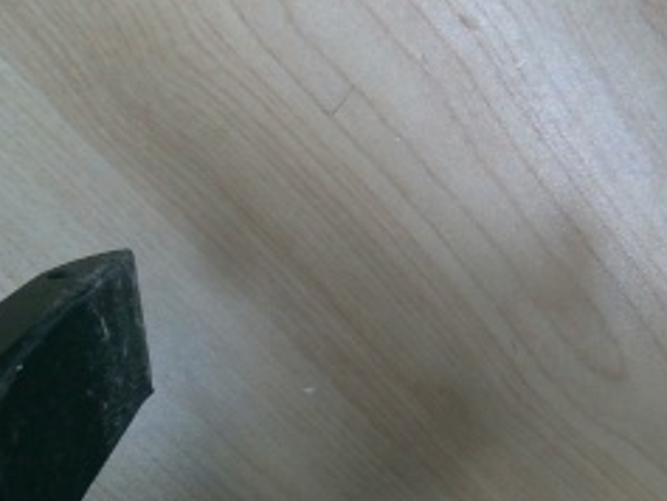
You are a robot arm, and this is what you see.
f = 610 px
If I drew a straight line from the point at (454, 144) to the point at (46, 265), how long would it be (inches)? Number only.
3.0
Estimate how far from the lens the point at (54, 229) is. Use inches. Number only.
4.6
What is the true 3D distance from the point at (229, 161) to the point at (392, 167) (inches)? Number only.
1.2
How far from the camera would you say the point at (454, 144) is (inches)? Number only.
4.4
From where this photo was taken, how far away is the point at (46, 265) (inches)? Number only.
4.6
What's the distance from my viewpoint to the point at (510, 29) (inches)? Number only.
4.2
how far is the point at (527, 128) from the point at (510, 29) in real life
Use inches. Number only.
0.7
